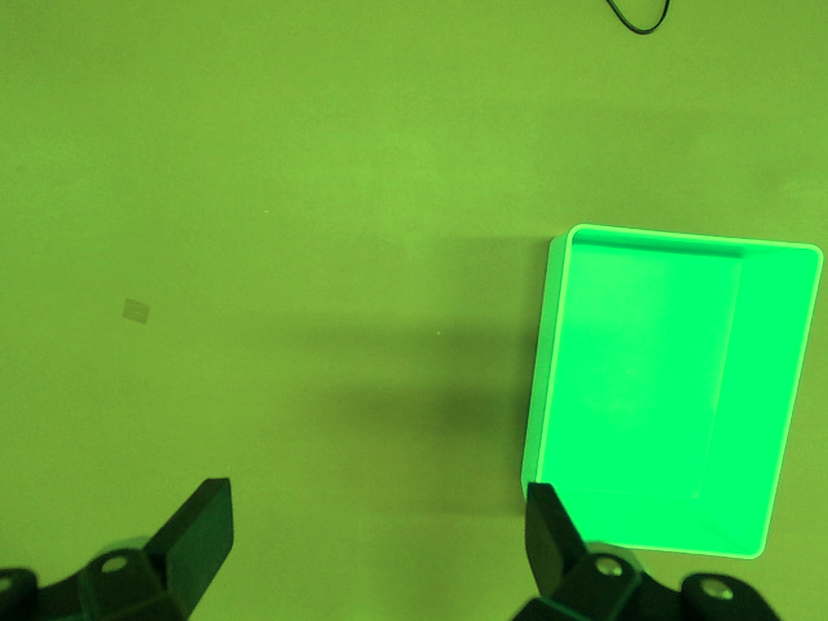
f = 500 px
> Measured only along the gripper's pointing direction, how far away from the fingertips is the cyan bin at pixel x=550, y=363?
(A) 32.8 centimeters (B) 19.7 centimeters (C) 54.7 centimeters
(A) 32.8 centimeters
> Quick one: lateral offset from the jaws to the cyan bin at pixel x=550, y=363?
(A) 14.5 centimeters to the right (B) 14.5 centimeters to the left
(A) 14.5 centimeters to the right
